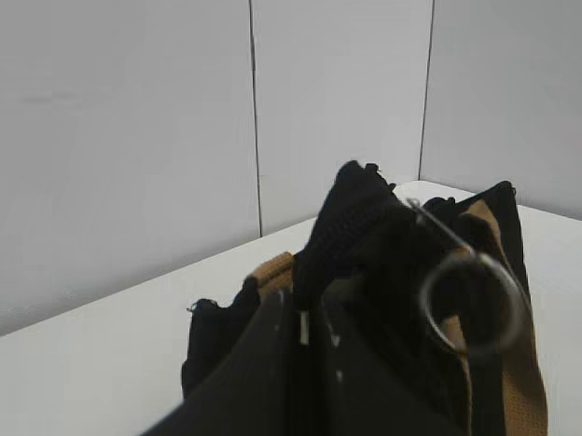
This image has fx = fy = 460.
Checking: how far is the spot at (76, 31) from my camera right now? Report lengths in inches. 17.2
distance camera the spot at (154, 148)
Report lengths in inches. 20.9
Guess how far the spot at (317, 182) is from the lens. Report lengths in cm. 74.9
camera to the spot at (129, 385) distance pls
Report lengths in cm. 34.4
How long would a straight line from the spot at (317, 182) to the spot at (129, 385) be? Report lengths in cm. 47.3
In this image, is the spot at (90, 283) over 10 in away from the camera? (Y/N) Y
